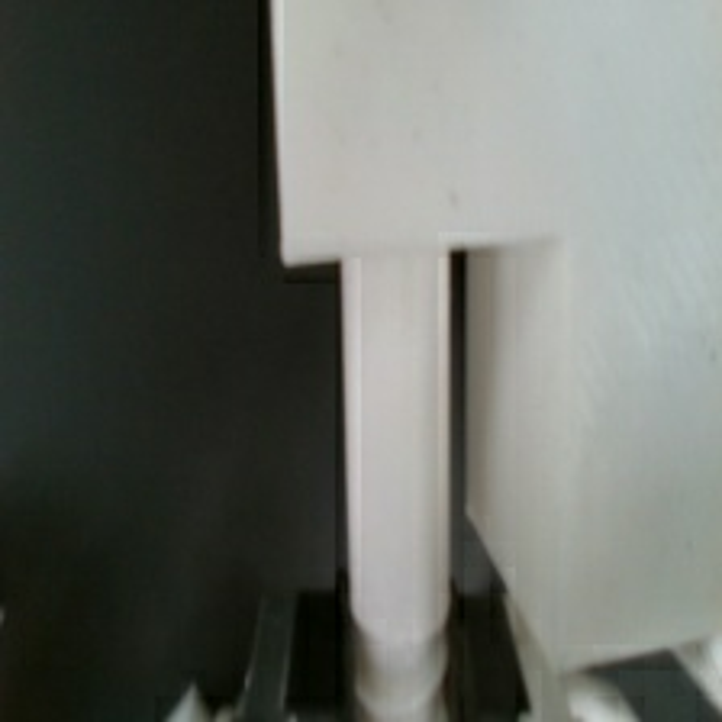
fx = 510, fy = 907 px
The surface at (227, 501) has a depth from the camera of 13.2 centimeters.
The surface at (17, 69) has a depth from the camera of 11.4 centimeters.
The surface at (175, 559) has a depth from the camera of 13.1 centimeters.
